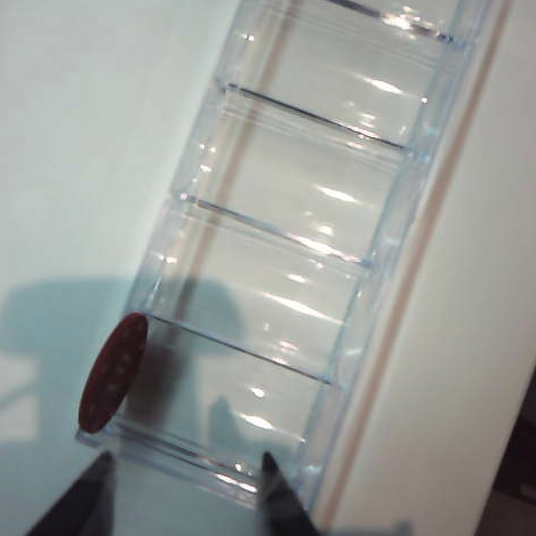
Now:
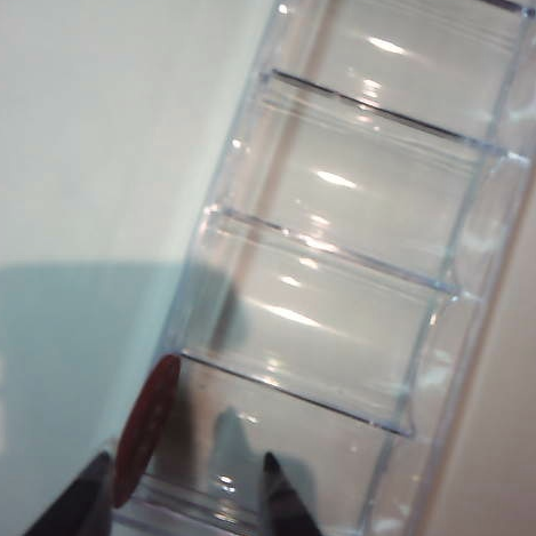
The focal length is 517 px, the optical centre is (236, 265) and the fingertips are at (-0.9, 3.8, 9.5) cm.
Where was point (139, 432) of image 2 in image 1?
[108, 369]
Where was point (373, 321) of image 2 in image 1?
[311, 292]
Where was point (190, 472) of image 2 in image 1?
[157, 416]
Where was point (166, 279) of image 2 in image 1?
[139, 253]
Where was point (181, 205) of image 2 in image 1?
[153, 191]
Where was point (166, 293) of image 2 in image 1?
[139, 265]
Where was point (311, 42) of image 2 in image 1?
[265, 61]
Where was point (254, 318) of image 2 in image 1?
[213, 288]
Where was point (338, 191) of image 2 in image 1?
[286, 184]
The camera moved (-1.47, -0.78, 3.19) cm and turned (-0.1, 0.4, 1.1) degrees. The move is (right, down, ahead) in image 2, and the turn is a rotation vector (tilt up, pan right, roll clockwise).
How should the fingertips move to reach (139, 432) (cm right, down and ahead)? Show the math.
In image 1: (108, 369)
Lens distortion: small
With the camera's turn undone = (108, 369) rotated by (0.1, -0.4, -1.1) degrees = (106, 371)
Disparity in y = 371 - 432 = -61 px
Pixels from centre = 371 - 265 = 106 px
Depth = (focal length * move down - pixels from centre * move ahead) / disparity = (517 * (-0.78) - 106 * 3.19) / (-61) = (-403.26 - 338.14) / (-61) = -741.4 / (-61) = 12.2 cm
Right of the camera = (x - centre x) * depth / focal length = (139 - 236) * 12.2 / 517 = -2.3 cm
Down from the camera = (y - centre y) * depth / focal length = (432 - 265) * 12.2 / 517 = 3.9 cm
Offset = (right, down, depth) - fingertips = (-2.3, 3.9, 12.2) - (-0.9, 3.8, 9.5) = (-1.4, 0.1, 2.7) cm
Would the fingertips close on that exact spot? no
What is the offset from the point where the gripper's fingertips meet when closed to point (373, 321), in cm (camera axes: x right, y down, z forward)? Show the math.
In image 1: (311, 292)
Lens distortion: small
With the camera's turn undone = (311, 292) rotated by (0.1, -0.4, -1.1) degrees = (308, 290)
Disparity in x = 308 - 373 = -65 px
Pixels from centre = 308 - 236 = 72 px
Depth = (focal length * move right - pixels from centre * move ahead) / disparity = (517 * (-1.47) - 72 * 3.19) / (-65) = (-759.99 - 229.68) / (-65) = -989.67 / (-65) = 15.2 cm
Right of the camera = (x - centre x) * depth / focal length = (373 - 236) * 15.2 / 517 = 4.0 cm
Down from the camera = (y - centre y) * depth / focal length = (321 - 265) * 15.2 / 517 = 1.6 cm
Offset = (right, down, depth) - fingertips = (4.0, 1.6, 15.2) - (-0.9, 3.8, 9.5) = (4.9, -2.2, 5.7) cm
Would the fingertips close on that exact spot? no
